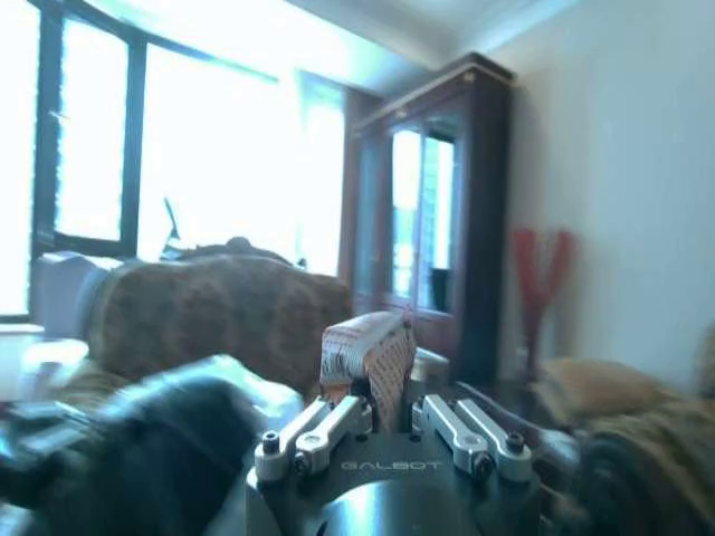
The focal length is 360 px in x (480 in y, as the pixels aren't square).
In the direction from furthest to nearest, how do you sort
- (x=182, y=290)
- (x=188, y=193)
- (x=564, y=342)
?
(x=188, y=193) > (x=564, y=342) > (x=182, y=290)

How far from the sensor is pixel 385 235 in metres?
3.10

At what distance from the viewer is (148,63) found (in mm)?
2955

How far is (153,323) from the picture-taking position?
121.9 centimetres

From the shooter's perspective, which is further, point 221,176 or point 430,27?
point 221,176

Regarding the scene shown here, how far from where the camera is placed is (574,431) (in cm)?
145.5

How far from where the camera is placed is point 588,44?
2.10 metres

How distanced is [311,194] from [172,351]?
2.50 metres

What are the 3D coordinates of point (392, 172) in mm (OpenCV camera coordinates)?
(256, -630, 3090)

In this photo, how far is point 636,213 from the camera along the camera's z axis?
185.0 centimetres

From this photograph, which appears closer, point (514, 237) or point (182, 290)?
point (182, 290)

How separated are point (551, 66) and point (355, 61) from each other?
1.50 meters

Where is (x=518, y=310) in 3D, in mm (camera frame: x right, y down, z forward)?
(1031, 196, 2395)

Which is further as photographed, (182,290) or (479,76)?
(479,76)

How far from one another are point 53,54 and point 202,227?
1.35 metres

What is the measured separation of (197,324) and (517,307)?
1.96 m

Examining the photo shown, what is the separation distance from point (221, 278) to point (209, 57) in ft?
8.03

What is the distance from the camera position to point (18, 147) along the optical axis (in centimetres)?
256.8

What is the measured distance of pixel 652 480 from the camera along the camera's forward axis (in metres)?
1.01

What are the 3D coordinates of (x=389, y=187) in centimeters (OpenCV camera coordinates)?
(23.0, -54.2, 311.7)

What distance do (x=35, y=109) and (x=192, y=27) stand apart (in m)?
1.19

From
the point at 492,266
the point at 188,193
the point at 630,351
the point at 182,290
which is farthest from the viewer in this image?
the point at 188,193

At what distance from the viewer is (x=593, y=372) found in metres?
1.61
